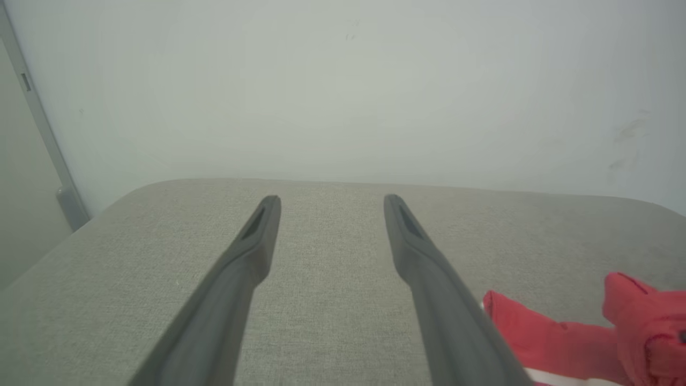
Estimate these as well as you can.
Is the spot at pixel (450, 19) more distant from the camera than 1.2m? Return a boolean.
false

Of the spot at pixel (207, 24) and the spot at pixel (53, 209), which lies nearer to the camera?
Comparing how far the spot at pixel (207, 24) and the spot at pixel (53, 209) are from the camera, the nearer is the spot at pixel (207, 24).

Compute the depth of the spot at pixel (367, 156) in camera coordinates.
Seen from the camera, the spot at pixel (367, 156) lies at a depth of 0.654m.

Depth reading at the spot at pixel (561, 124)?
From the lens, the spot at pixel (561, 124) is about 0.630m away.

Compute the norm of the vector from the spot at pixel (207, 24) to the spot at pixel (326, 123).
From the spot at pixel (207, 24) to the spot at pixel (326, 123) it is 0.315m.

So how far away from us is the spot at pixel (326, 123) in this picture?
The spot at pixel (326, 123) sits 0.617m from the camera.

